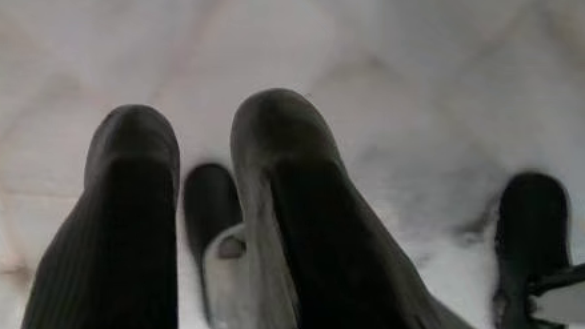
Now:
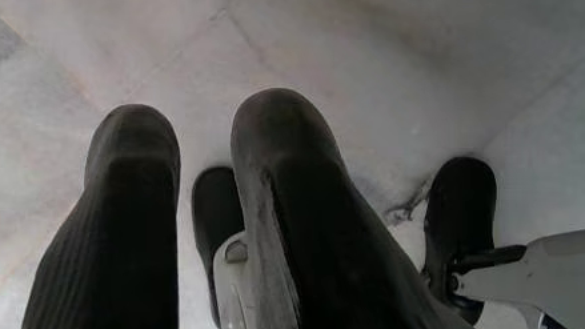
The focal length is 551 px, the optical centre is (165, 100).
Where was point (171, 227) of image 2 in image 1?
on the gripper
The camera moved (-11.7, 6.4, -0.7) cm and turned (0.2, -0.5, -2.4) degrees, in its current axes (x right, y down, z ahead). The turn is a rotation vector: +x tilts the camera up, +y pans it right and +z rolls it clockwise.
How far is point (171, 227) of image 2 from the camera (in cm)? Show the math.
Match in image 1: it moves with the camera, so can't triangulate
Depth by eye ≈ 7.2 cm
